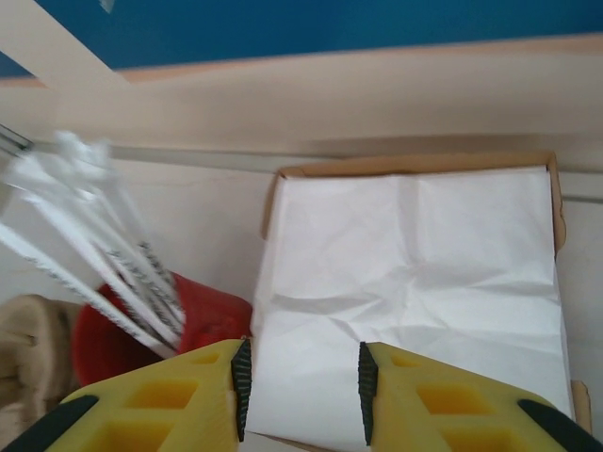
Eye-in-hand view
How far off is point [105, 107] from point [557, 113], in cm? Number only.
43.9

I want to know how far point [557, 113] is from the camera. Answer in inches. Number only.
9.7

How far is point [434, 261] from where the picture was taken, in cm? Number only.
26.1

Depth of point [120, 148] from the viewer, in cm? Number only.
51.1

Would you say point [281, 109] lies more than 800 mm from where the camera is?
No

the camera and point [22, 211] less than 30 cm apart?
No

